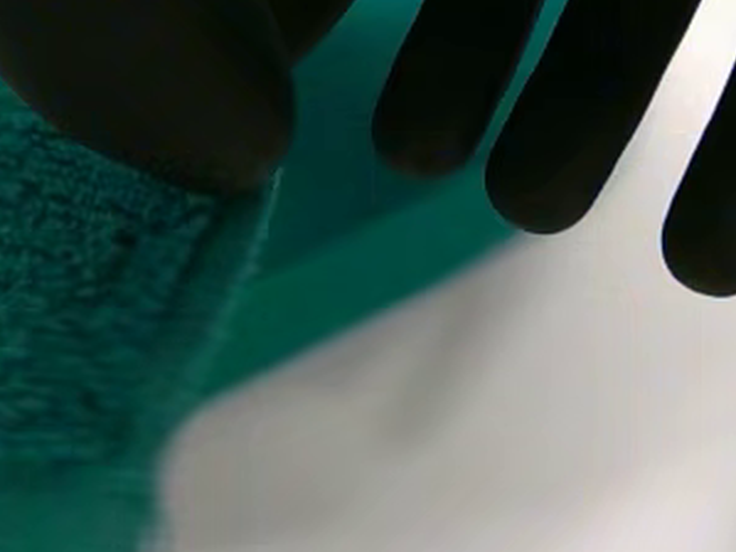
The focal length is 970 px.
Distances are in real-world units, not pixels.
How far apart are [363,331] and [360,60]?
7.0 cm

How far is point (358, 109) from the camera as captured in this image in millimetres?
250

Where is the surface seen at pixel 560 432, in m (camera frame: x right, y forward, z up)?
(0.052, 0.261, -0.042)

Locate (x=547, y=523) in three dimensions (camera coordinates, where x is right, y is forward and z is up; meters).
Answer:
(0.048, 0.257, -0.066)

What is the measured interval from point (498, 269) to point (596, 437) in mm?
54

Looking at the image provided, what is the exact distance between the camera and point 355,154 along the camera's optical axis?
249mm

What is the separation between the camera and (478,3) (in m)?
0.131

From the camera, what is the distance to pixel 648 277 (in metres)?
0.278

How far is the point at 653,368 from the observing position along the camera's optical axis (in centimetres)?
27.4

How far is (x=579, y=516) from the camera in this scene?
0.854ft

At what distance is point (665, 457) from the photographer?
271mm

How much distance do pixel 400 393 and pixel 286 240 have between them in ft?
0.159

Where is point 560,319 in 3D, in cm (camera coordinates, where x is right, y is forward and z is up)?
(5.3, 26.5, -1.2)

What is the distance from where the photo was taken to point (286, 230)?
0.794 feet

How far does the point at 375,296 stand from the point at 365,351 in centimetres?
1.4

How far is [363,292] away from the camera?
0.811 ft
